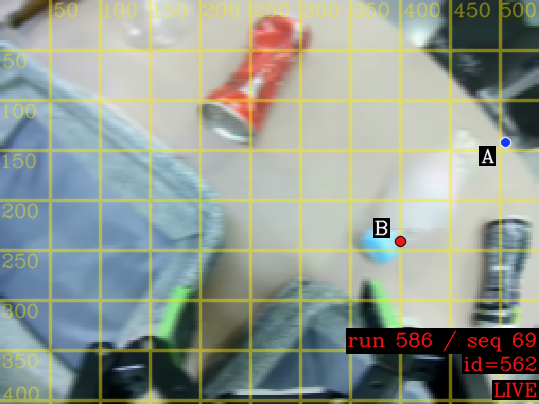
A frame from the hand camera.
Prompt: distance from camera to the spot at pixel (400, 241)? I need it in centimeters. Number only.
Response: 28.4

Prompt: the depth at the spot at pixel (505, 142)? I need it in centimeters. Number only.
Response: 33.3

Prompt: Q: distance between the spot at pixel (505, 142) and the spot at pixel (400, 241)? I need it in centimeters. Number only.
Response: 24.4

